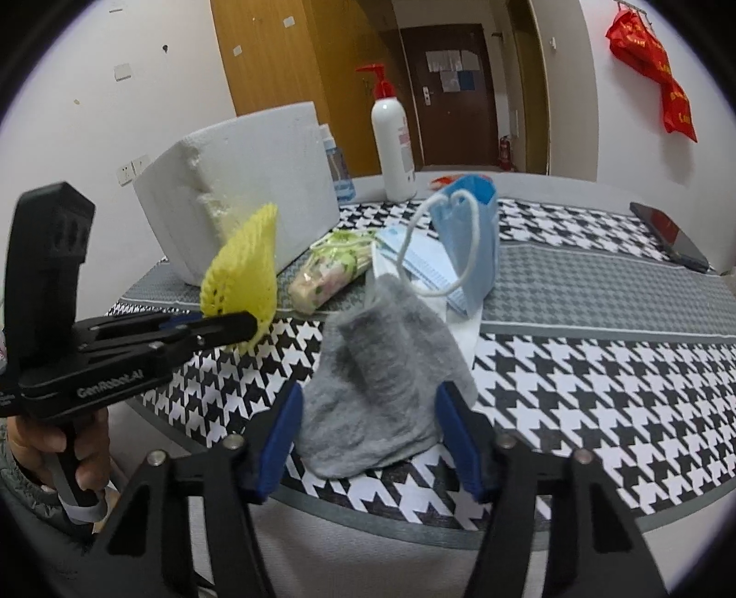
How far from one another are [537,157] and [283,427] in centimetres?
291.6

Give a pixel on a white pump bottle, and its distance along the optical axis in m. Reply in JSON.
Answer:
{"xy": [391, 138], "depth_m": 0.307}

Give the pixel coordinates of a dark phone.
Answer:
(667, 235)

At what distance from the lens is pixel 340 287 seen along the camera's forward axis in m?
0.213

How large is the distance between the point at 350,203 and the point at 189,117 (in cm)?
131.8

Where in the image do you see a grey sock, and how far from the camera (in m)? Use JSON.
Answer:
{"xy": [382, 382], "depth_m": 0.110}

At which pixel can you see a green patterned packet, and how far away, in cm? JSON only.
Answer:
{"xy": [331, 272], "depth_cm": 19.7}

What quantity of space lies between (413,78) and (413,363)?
3930mm

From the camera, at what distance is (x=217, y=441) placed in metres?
0.140

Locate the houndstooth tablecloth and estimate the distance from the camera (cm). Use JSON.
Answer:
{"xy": [598, 377], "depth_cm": 12.0}

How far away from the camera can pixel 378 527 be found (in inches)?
3.76

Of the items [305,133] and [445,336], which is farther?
[305,133]

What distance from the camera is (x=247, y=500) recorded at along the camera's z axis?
0.061m

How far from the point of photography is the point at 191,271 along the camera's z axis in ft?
0.912

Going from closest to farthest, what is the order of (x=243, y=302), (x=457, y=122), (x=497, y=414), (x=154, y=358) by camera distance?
(x=154, y=358)
(x=497, y=414)
(x=243, y=302)
(x=457, y=122)

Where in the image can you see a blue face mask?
(469, 239)

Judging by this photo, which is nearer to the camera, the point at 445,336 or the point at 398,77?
the point at 445,336

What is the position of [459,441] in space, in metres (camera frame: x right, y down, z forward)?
(0.030, 0.043, 0.084)

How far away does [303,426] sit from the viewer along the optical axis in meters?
0.115

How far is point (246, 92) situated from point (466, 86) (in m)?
2.814

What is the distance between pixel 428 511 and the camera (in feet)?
0.319

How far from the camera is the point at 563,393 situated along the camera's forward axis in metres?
0.122

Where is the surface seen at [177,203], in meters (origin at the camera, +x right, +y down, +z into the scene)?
(-0.175, -0.101, 0.201)
